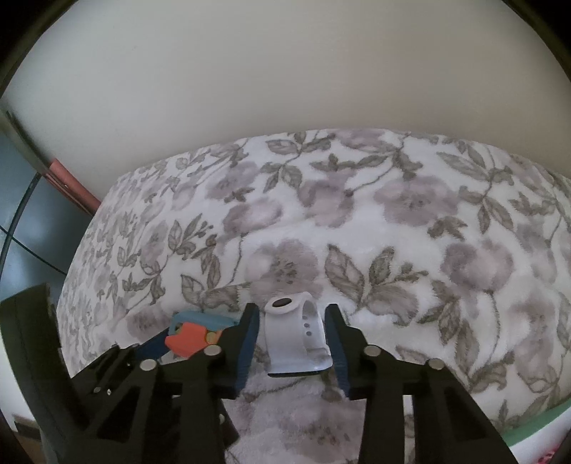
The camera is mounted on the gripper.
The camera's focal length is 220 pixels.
**Distance from point (x=375, y=81) to point (x=458, y=192)? Give it in centimeters.**
16.4 cm

**i need the depth for point (x=416, y=98)
Give it in centimeters.**
18.4 cm

**When you look at this photo, can you tell me which of the two, point (x=258, y=236) or point (x=277, y=372), is positioned farther away from the camera that took it?**
point (x=258, y=236)

**Which of point (x=228, y=401) or point (x=375, y=81) is the shorter distance from the camera?**
point (x=228, y=401)

**From the camera, how far is point (x=458, y=192)? Give it in centimeters.**
14.6 cm

**Say whether point (x=344, y=214) is located less than 32 cm from the camera that shot this. Answer yes or no.**
yes

